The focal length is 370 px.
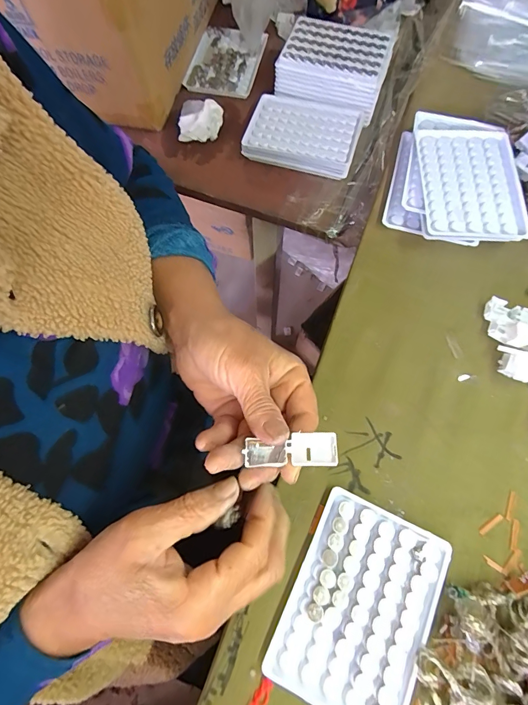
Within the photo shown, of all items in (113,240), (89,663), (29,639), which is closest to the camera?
(29,639)

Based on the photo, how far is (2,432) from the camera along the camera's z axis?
217 millimetres

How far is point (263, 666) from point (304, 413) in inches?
6.82

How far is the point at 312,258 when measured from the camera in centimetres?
112.5

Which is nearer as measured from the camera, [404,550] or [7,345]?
[7,345]

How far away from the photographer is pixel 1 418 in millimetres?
217

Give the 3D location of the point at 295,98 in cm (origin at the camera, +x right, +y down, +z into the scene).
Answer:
(4.0, -31.4, 45.8)

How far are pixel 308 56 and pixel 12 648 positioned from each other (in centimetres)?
59.6

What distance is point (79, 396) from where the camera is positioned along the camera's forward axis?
24.2 centimetres

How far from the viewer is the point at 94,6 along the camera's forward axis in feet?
1.162

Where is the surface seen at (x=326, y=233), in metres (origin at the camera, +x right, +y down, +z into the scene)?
(0.072, -0.137, 0.426)

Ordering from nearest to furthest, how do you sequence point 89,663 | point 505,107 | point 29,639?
point 29,639 → point 89,663 → point 505,107

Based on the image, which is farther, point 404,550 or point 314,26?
point 314,26

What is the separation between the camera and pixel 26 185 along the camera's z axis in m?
0.217

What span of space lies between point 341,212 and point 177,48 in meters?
0.291

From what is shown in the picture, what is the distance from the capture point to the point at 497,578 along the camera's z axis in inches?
10.65

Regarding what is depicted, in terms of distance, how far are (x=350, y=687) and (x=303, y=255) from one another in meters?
1.015

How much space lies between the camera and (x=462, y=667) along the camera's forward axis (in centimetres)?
24.3

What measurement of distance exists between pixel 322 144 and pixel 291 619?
46.4 cm

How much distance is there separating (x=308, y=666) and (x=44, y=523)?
197 millimetres

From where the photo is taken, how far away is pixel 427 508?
286 millimetres

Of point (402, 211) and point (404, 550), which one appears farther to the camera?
point (402, 211)

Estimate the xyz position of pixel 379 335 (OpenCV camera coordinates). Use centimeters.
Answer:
(10.4, -1.5, 33.4)
